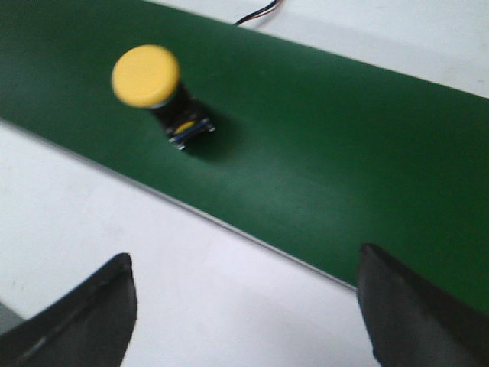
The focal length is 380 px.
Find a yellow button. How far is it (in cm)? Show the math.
Location: (147, 72)
Edges: (112, 75), (179, 75)
Size in pixels = 179 - 112 = 67 px
True size ≈ 3.6 cm
Depth = focal length · true size / size in pixels = 380 · 3.6 / 67 = 20.4 cm
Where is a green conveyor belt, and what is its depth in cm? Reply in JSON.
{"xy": [335, 153], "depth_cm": 25.4}
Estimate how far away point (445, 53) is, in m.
0.33
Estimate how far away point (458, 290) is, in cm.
22.0
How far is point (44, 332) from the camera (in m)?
0.07
